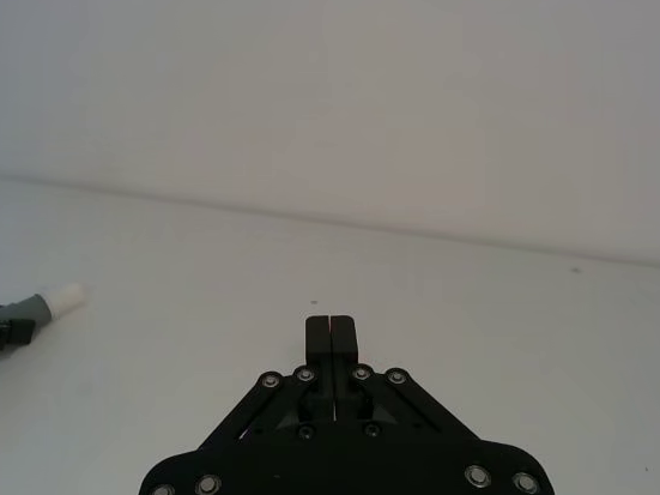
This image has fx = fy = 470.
Point 61,488 or point 288,279, which one's closer? Point 61,488
How far does the camera sit from point 211,11 (centimetres)? 45.5cm
If I'm looking through this camera, how far away is point 616,313 (centimetres)? 34.7cm
